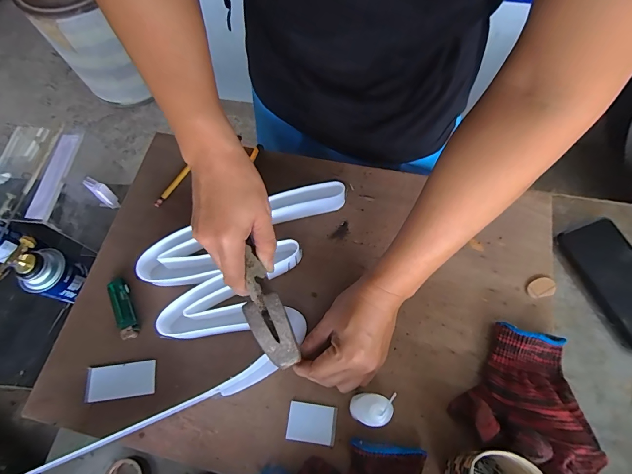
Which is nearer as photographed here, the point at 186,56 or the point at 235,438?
the point at 186,56

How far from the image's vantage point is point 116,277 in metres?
0.47

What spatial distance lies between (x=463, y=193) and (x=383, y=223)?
17.4cm

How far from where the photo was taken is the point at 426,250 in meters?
0.35

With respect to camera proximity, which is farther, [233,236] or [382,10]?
[233,236]

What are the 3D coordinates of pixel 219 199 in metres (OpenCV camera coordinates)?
(-0.094, -0.036, 0.342)

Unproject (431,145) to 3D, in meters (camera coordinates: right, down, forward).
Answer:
(0.167, -0.132, 0.510)

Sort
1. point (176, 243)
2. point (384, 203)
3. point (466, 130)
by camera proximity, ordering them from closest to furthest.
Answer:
point (466, 130), point (176, 243), point (384, 203)

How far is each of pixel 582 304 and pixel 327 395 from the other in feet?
1.13

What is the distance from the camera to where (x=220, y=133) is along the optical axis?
345mm

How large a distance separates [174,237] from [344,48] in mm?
302

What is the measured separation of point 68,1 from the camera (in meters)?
1.22

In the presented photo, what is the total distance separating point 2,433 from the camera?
3.406 ft

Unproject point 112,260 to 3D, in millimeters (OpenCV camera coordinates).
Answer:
(-281, 33, 487)

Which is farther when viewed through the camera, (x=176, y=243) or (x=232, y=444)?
(x=176, y=243)

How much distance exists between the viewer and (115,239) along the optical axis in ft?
1.63

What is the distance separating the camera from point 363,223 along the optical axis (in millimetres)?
493

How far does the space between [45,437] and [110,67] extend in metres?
1.28

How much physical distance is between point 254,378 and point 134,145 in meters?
1.41

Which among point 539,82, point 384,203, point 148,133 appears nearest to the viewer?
point 539,82

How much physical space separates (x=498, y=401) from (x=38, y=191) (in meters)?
0.65

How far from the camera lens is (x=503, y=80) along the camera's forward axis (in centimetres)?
30.6

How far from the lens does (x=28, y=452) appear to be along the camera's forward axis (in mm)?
1028
